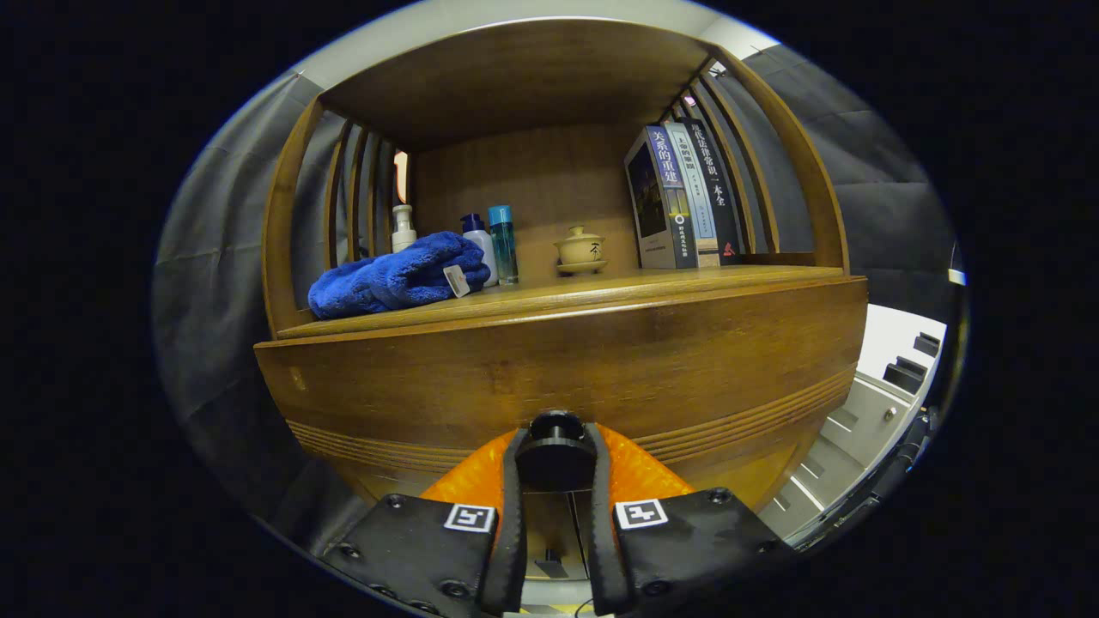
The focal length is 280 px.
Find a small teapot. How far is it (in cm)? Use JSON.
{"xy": [581, 247], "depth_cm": 42.8}
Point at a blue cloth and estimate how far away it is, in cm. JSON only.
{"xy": [391, 281], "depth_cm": 20.1}
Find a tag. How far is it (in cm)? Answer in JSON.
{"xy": [456, 277], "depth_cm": 28.9}
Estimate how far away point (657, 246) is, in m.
0.398
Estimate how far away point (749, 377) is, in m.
0.162
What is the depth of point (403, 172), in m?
0.450
